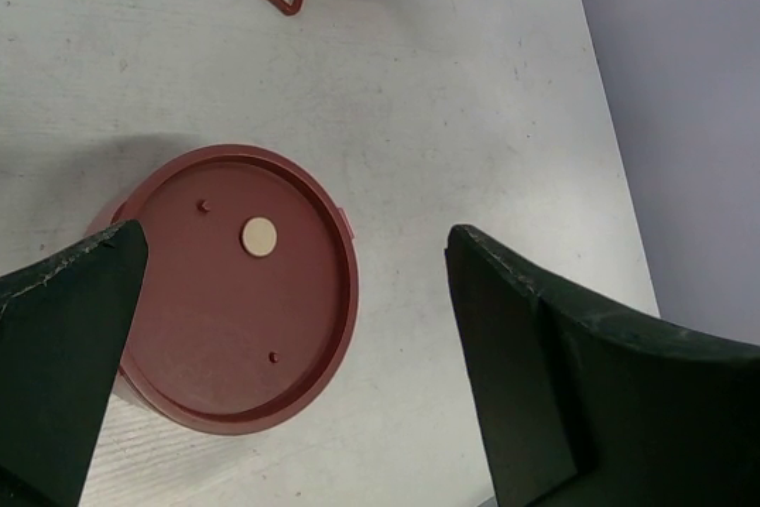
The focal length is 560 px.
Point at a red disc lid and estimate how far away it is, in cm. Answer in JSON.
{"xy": [243, 322], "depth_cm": 28.7}
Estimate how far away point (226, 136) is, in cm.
37.3
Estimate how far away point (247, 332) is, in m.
0.287
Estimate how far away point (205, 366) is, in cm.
27.0
